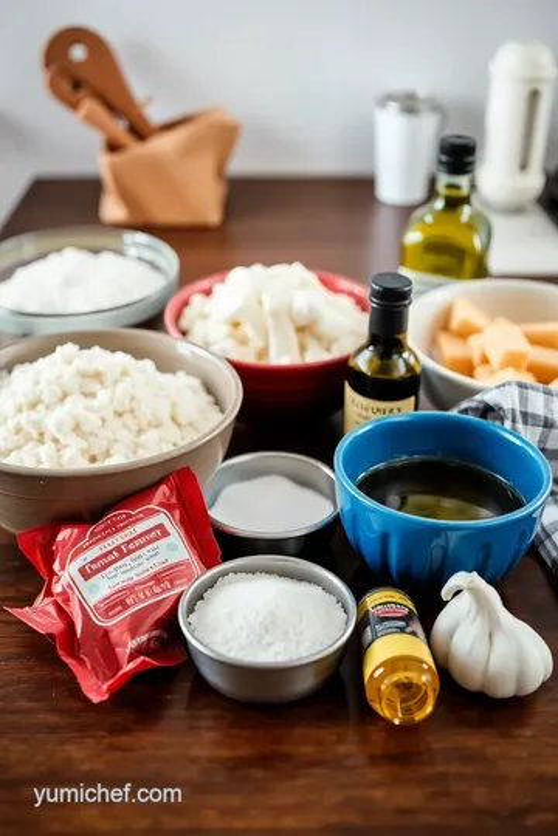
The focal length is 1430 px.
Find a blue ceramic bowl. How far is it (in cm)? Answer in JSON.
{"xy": [439, 536], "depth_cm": 88.3}
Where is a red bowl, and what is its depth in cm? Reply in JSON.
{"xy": [281, 378], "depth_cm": 107.4}
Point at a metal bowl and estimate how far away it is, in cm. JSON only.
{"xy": [267, 672], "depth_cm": 83.2}
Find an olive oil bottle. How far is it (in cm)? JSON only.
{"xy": [448, 223], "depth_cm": 119.2}
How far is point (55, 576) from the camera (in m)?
0.915
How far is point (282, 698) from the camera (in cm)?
85.2
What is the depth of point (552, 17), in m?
1.617
